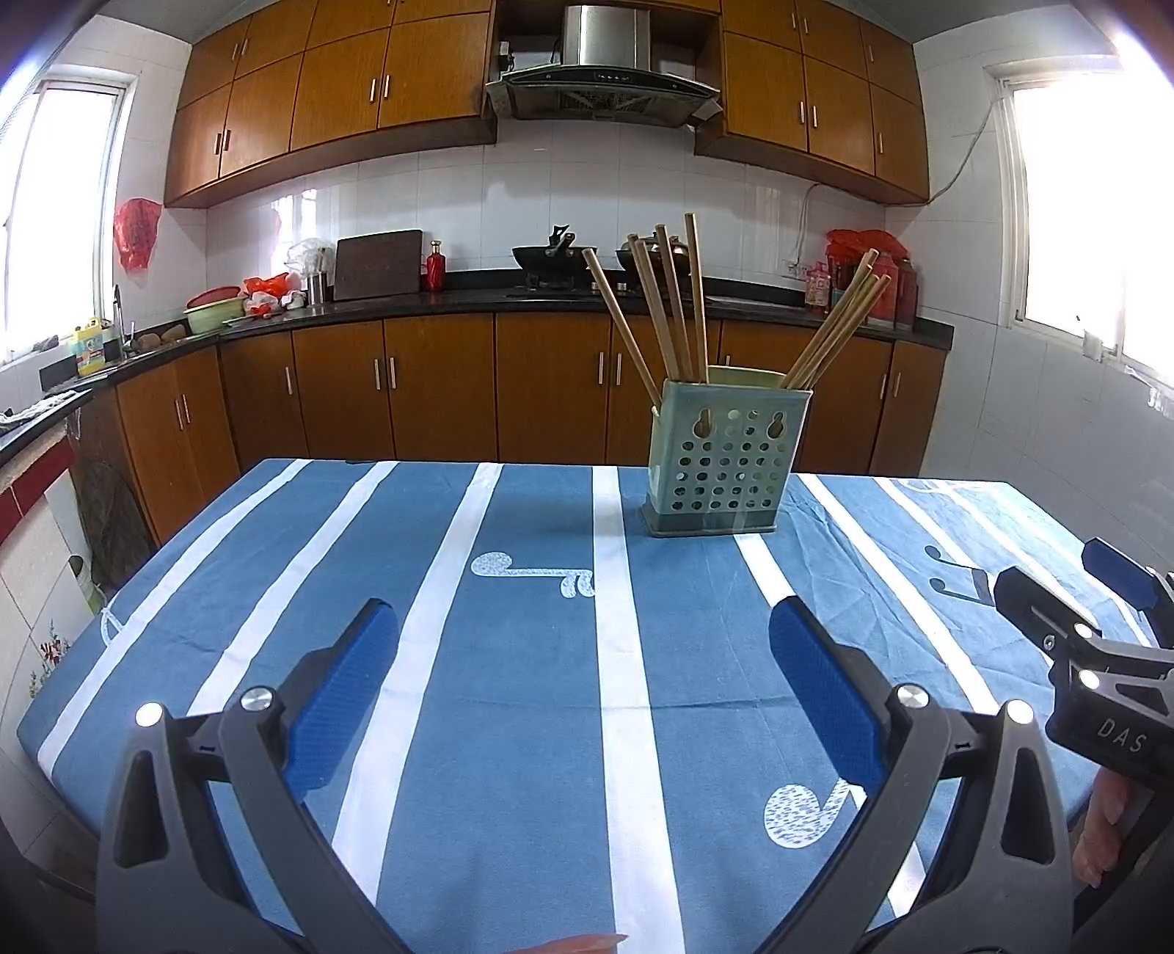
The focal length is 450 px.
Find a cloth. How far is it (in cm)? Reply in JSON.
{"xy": [585, 746], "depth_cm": 20.4}
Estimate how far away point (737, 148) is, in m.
1.39
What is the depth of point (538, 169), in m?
1.56
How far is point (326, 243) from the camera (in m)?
1.60
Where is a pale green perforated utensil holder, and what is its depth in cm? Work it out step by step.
Position in the image: (719, 478)
Endpoints: (717, 533), (735, 368)
Size in the image = sqrt((735 - 717)**2 + (533 - 368)**2) = 166 px
True size ~ 15.0 cm
Distance from the camera = focal length * true size / size in the image = 450 * 15.0 / 166 = 40.7 cm
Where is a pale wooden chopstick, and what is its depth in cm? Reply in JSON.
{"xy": [642, 365], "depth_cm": 32.5}
